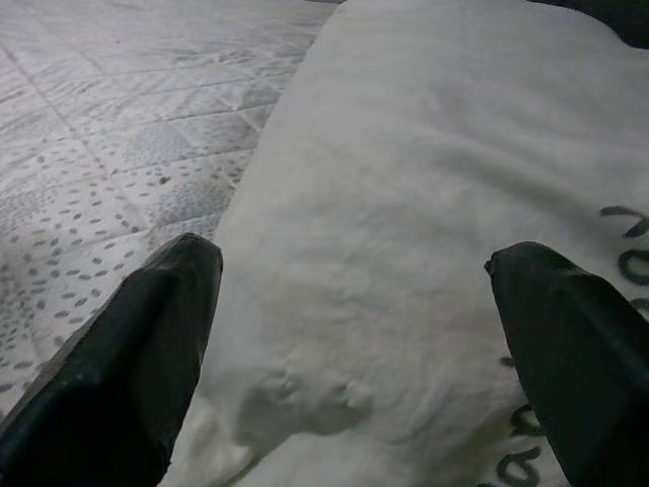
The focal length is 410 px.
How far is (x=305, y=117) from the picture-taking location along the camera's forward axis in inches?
9.28

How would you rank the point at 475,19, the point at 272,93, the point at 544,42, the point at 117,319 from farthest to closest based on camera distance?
the point at 272,93, the point at 475,19, the point at 544,42, the point at 117,319

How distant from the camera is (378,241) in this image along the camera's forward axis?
0.165 metres

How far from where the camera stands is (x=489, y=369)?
0.147 meters

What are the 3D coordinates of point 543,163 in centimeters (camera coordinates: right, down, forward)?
(8.6, -3.0, 16.4)

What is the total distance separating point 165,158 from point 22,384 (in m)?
0.273

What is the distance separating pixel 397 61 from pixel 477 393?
0.187m

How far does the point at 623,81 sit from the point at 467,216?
0.131 meters

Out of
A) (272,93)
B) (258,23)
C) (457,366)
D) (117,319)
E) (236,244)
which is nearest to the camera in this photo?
(117,319)

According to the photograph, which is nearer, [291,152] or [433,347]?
[433,347]

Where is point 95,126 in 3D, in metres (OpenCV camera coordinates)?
(-0.276, -0.135, 0.493)

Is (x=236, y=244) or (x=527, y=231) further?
(x=236, y=244)

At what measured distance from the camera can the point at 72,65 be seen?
65.5cm

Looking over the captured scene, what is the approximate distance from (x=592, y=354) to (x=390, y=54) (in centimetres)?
23.1

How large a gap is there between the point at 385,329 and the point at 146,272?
0.102 meters

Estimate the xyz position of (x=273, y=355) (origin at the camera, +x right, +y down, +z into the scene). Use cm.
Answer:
(-2.2, 4.7, 16.8)

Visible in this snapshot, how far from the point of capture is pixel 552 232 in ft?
0.502

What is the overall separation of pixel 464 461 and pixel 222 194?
326 millimetres

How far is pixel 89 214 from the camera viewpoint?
35.8 centimetres

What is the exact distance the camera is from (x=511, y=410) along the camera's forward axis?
147mm

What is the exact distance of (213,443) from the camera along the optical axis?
18.4 cm

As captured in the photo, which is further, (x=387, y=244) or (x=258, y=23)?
(x=258, y=23)

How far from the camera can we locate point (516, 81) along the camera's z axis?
0.209m
